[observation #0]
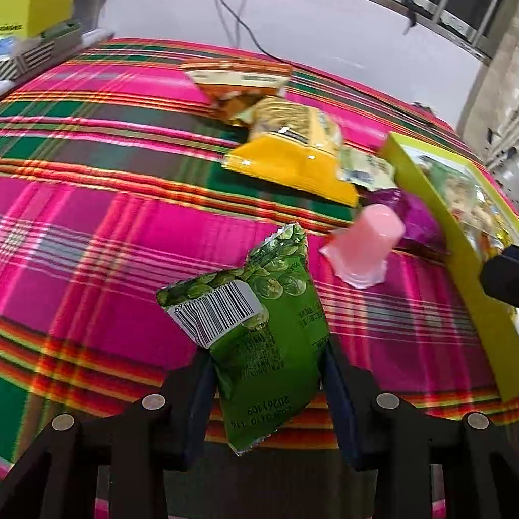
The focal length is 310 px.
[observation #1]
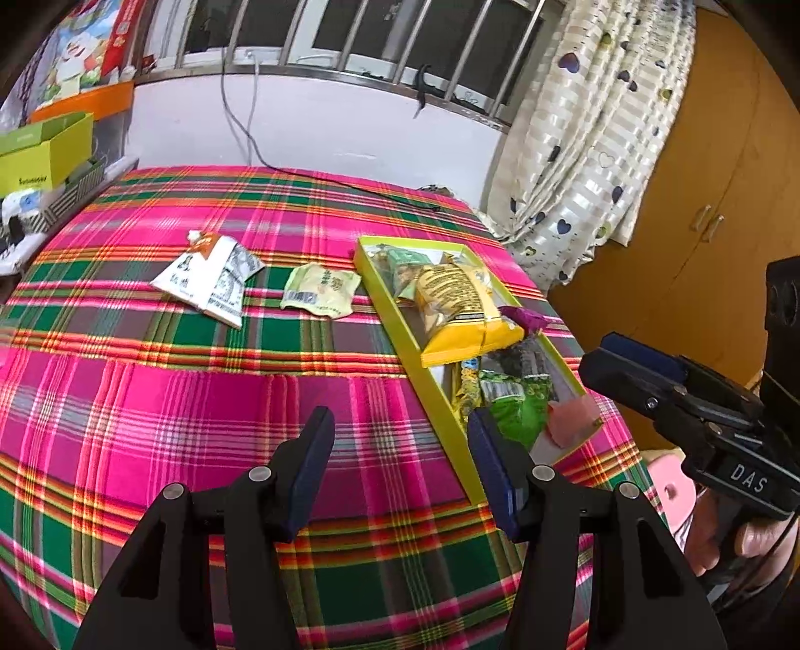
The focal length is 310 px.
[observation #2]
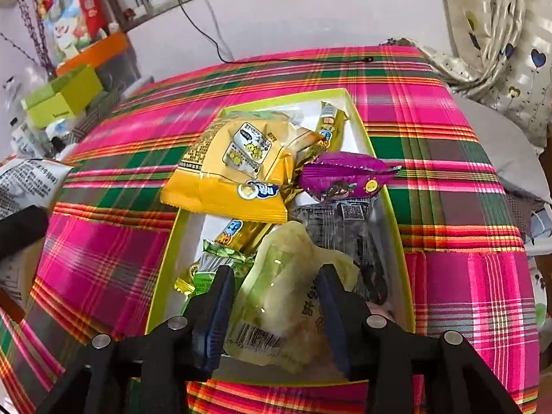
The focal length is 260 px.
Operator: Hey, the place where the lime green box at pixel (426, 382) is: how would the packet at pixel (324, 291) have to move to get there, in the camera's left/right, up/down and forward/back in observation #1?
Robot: Right 3.4in, down 2.9in and back 1.6in.
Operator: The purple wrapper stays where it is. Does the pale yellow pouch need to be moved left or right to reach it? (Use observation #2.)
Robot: Right.
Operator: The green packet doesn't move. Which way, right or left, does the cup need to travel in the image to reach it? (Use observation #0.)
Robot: Left.
